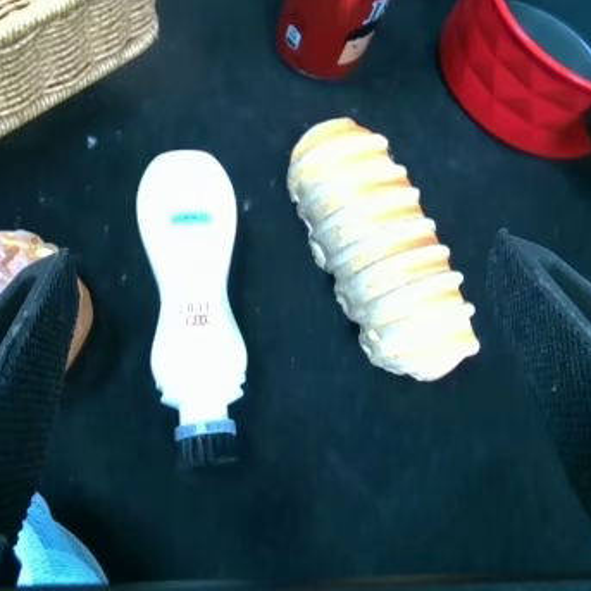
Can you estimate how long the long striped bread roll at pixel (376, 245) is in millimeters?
~144mm.

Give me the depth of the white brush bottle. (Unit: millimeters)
~265mm.

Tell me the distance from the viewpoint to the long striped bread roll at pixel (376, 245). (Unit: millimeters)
~273mm.

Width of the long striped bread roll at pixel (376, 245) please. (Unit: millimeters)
~59mm.

